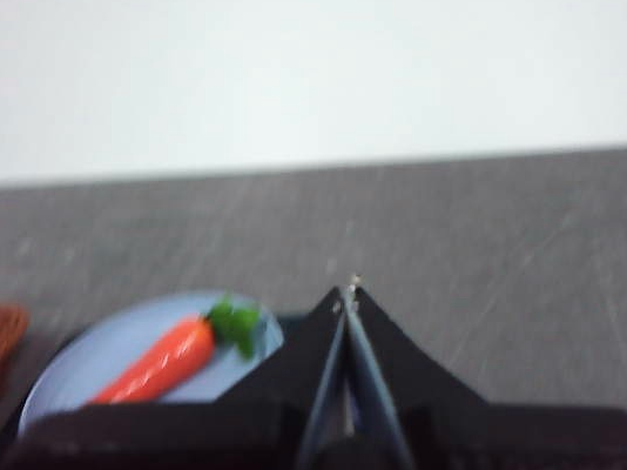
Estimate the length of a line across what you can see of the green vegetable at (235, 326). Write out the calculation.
Actual span ≈ 3.8 cm
Edge pixels: (225, 341), (249, 306)
Apparent span = √((249 − 225)² + (341 − 306)²) = 42 px
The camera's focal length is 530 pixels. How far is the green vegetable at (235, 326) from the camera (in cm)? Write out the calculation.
Depth = focal length × actual span ÷ apparent span = 530 × 3.8 ÷ 42 = 48.0 cm
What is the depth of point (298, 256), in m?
0.604
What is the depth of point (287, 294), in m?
0.543
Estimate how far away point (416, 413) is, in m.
0.067
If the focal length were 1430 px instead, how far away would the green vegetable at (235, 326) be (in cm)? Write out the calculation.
Depth = focal length × actual span ÷ apparent span = 1430 × 3.8 ÷ 42 = 129.4 cm
